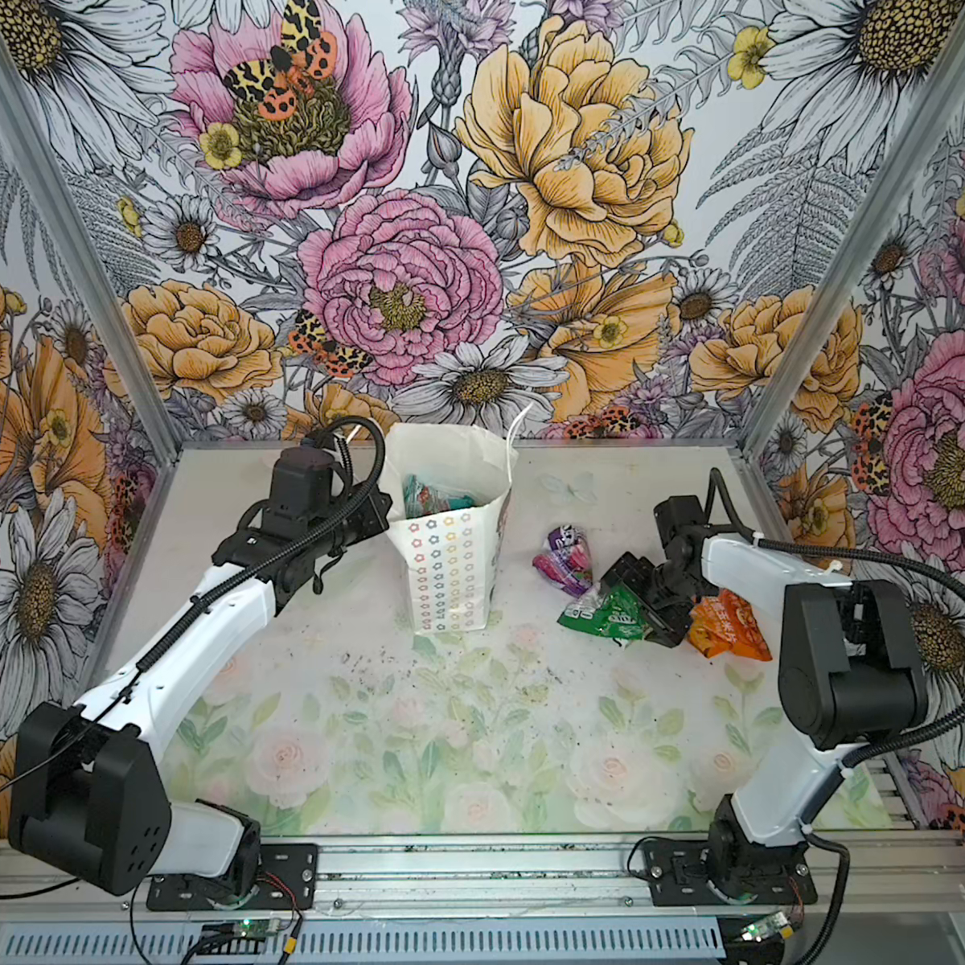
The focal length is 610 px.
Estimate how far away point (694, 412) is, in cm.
123.0
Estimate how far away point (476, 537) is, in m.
0.814
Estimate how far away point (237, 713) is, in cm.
89.3
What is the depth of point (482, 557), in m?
0.853
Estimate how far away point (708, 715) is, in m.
0.894
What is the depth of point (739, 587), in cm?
65.7
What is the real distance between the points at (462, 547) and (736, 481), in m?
0.671
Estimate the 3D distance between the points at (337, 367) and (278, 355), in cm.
10.8
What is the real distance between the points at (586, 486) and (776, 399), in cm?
39.6
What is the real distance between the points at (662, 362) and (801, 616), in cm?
72.1
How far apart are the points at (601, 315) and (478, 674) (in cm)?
63.5
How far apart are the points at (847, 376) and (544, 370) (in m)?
0.493
